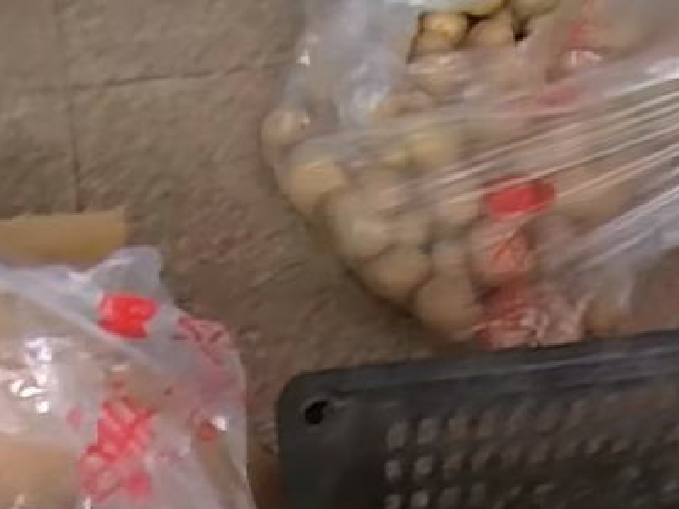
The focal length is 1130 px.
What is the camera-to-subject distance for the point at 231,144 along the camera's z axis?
1158 mm

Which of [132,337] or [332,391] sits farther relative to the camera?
[332,391]

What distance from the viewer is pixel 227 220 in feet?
3.626

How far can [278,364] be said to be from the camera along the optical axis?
1002 mm

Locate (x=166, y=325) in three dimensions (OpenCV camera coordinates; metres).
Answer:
(-0.084, 0.035, 0.565)

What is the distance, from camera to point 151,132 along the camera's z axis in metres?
1.180

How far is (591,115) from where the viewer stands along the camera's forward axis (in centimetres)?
98.6

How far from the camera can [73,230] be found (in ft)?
2.242

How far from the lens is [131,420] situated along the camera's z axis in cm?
53.2

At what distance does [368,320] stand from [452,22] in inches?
15.04

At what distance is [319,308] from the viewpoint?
1045mm

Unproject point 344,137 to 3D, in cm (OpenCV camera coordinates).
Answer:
(0.5, -10.7, 106.1)

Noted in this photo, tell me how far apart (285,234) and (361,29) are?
209 mm

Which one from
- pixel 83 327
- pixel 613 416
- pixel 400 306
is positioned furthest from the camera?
pixel 400 306

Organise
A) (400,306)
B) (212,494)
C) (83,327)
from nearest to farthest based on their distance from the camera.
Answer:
(212,494), (83,327), (400,306)

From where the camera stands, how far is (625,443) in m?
0.704

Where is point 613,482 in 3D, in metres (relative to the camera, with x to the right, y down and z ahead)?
(0.183, 0.153, 0.741)

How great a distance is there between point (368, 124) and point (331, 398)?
49.1 centimetres

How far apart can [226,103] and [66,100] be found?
0.166 m

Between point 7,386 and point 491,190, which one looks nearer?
point 7,386

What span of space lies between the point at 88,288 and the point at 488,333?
43.7 centimetres

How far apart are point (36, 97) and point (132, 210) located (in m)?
0.208
